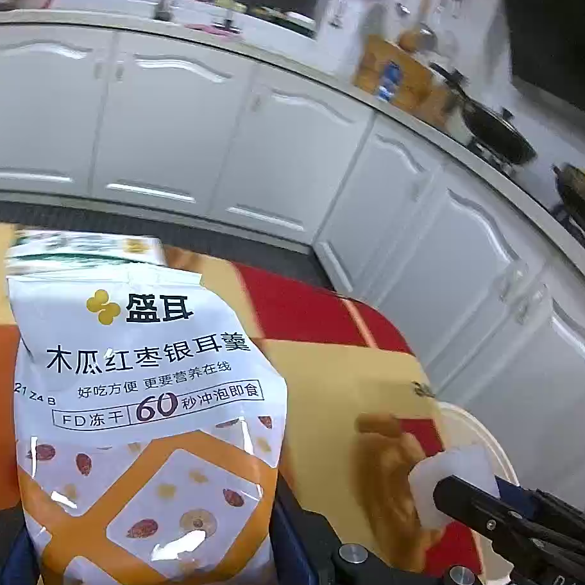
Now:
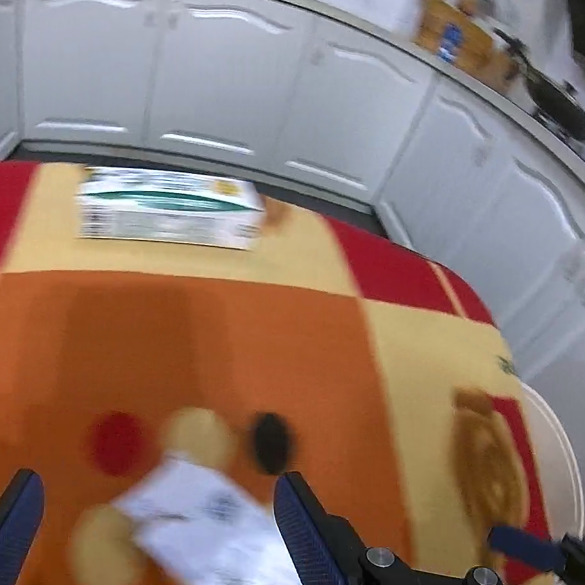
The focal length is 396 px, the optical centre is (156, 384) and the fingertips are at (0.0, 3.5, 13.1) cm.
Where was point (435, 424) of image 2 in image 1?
[339, 448]
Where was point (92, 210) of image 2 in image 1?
[18, 270]
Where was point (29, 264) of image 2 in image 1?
out of view
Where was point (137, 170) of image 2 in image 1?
[59, 233]
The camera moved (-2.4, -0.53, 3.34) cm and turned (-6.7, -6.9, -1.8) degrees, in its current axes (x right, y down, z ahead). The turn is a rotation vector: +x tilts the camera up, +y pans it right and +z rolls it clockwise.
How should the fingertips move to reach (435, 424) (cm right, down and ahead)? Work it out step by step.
Same point in image 1: (339, 448)
Lens distortion: too large to triangulate
Depth by eye ~ 21.3 cm
Right of the camera ~ 18.5 cm
Down from the camera ~ 2.7 cm
Offset = (right, down, depth) - fingertips = (18.5, 2.7, 21.3) - (0.0, 3.5, 13.1) = (18.5, -0.8, 8.2) cm
Would closing now pinch that exact spot? no
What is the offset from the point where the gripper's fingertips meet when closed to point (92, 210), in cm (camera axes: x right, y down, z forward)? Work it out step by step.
Same point in image 1: (18, 270)
Lens distortion: too large to triangulate
Depth by eye ~ 23.0 cm
Right of the camera ~ -4.0 cm
Down from the camera ~ -11.0 cm
Offset = (right, down, depth) - fingertips = (-4.0, -11.0, 23.0) - (0.0, 3.5, 13.1) = (-4.0, -14.5, 9.9) cm
Would closing now pinch that exact spot? no
